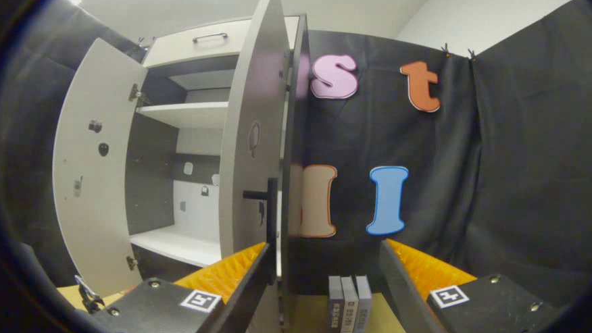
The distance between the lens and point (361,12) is 55.6in.
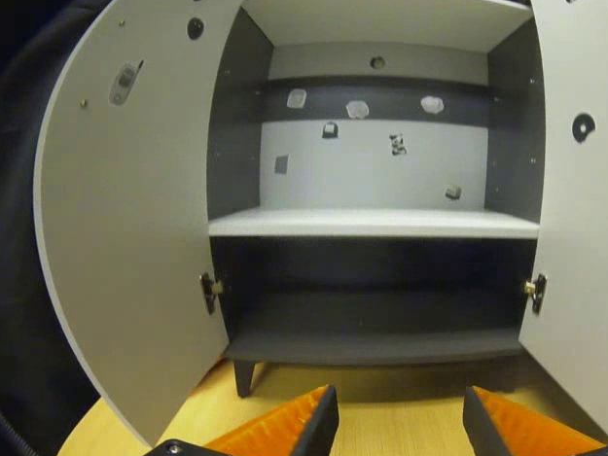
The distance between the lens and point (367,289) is 23.1in.
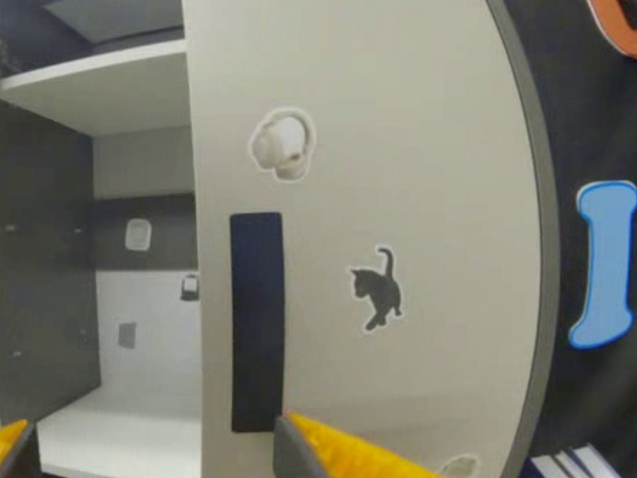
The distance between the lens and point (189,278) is 26.3in.
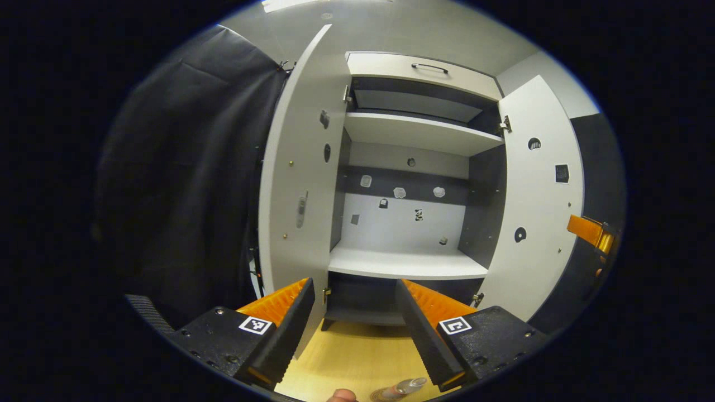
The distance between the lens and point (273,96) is 27.8in.
